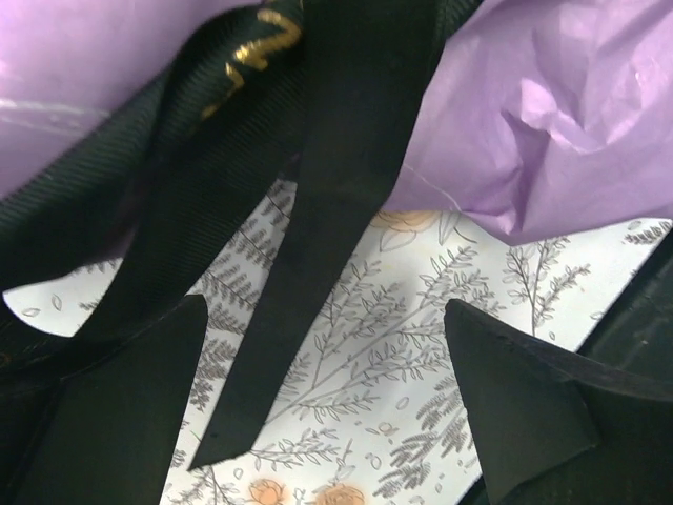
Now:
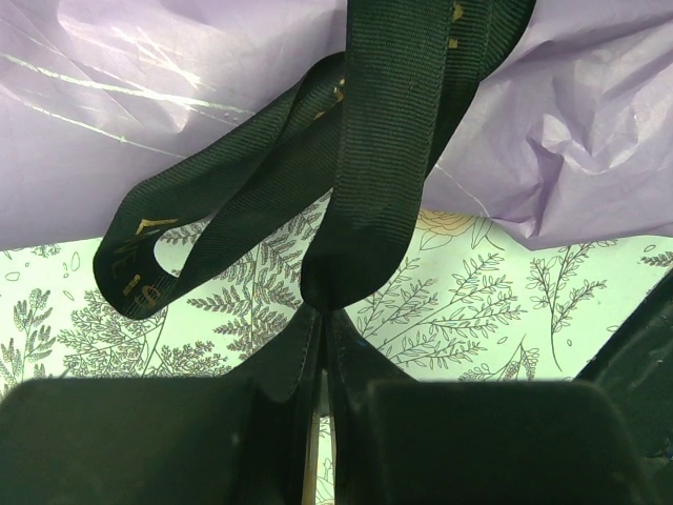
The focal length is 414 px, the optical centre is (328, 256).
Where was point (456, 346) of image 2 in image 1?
[430, 354]
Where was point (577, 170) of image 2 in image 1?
[568, 149]
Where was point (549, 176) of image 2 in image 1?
[531, 157]
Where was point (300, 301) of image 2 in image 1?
[245, 326]
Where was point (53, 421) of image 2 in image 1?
on the gripper
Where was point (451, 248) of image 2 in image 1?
[416, 246]
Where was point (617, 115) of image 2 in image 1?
[615, 75]
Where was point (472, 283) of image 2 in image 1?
[443, 283]
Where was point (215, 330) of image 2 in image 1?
hidden
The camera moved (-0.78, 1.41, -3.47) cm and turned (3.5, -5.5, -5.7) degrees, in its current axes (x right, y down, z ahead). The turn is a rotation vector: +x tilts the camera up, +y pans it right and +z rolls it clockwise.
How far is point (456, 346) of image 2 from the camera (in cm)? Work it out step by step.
Same point in image 1: (430, 354)
Lens distortion: small
Corrected for the turn = (430, 354) rotated by (-3.5, 5.5, 5.7) degrees = (463, 396)
Shift in y = 396 − 346 = 50 px
Pixels from centre = 396 − 256 = 140 px
Depth = (focal length × move down − pixels from centre × move ahead) ÷ shift = (414 × 1.41 − 140 × (-3.47)) ÷ 50 = (583.74 − (-485.8)) ÷ 50 = 1069.54 ÷ 50 = 21.4 cm
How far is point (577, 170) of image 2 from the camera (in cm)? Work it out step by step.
Same point in image 1: (568, 149)
Lens distortion: small
Corrected for the turn = (568, 149) rotated by (-3.5, 5.5, 5.7) degrees = (630, 197)
Shift in x = 630 − 577 = 53 px
Pixels from centre = 630 − 328 = 302 px
Depth = (focal length × move right − pixels from centre × move ahead) ÷ shift = (414 × (-0.78) − 302 × (-3.47)) ÷ 53 = (-322.92 − (-1047.94)) ÷ 53 = 725.02 ÷ 53 = 13.7 cm
